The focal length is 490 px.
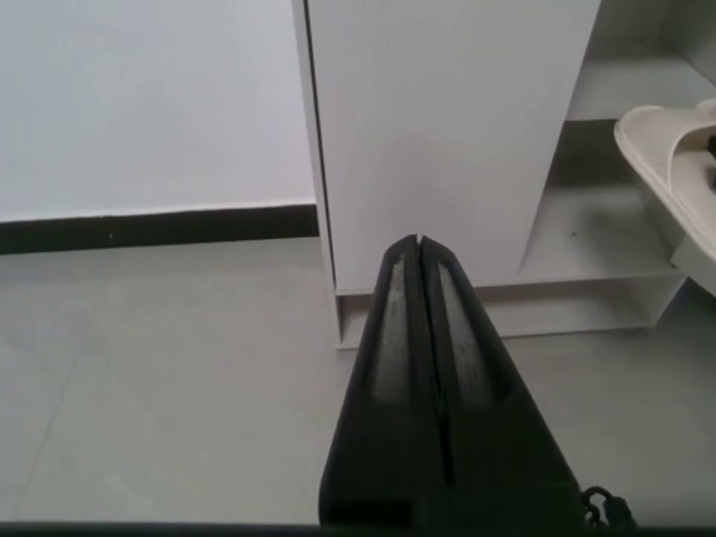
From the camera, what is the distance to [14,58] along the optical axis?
0.61 meters

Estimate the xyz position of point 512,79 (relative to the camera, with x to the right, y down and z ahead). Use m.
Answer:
(0.130, -0.159, 0.404)

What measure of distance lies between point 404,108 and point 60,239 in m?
0.64

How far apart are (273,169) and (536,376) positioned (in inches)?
19.02

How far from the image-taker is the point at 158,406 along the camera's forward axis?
64.5cm

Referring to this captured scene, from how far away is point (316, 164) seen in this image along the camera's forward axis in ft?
1.46

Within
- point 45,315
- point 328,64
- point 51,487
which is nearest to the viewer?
point 328,64

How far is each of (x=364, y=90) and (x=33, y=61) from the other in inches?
18.63

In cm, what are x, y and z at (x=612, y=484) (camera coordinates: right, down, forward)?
(30.7, 26.0, 56.4)

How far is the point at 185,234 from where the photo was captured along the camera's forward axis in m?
0.79

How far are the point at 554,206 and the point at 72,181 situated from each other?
0.70 m

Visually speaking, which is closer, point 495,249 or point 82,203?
point 495,249

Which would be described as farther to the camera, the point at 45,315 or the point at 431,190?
the point at 45,315

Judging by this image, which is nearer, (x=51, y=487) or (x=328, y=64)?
(x=328, y=64)

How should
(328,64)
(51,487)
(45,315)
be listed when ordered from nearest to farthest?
(328,64)
(51,487)
(45,315)

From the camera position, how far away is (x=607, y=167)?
0.72 meters

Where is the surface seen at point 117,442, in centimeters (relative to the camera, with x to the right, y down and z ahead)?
(-30.4, 22.0, 61.8)

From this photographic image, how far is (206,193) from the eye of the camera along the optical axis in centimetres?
75.8

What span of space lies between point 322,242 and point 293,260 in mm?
277

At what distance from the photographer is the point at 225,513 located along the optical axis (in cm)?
56.2

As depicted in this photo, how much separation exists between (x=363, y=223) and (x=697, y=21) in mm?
465

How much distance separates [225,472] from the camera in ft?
1.93

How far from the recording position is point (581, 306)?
0.70m
